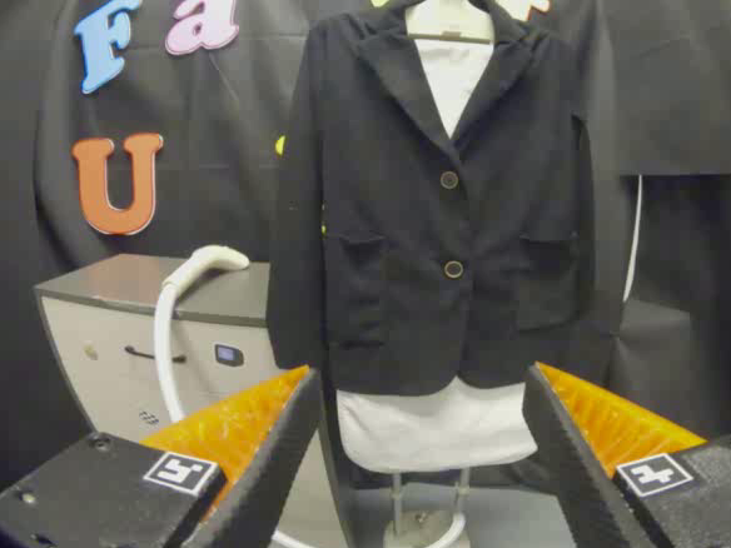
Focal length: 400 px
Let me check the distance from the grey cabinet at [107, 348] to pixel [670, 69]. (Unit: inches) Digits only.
53.0
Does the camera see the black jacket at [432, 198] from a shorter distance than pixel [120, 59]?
Yes
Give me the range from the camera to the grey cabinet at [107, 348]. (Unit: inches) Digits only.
22.6
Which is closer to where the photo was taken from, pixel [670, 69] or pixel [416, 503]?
pixel [670, 69]
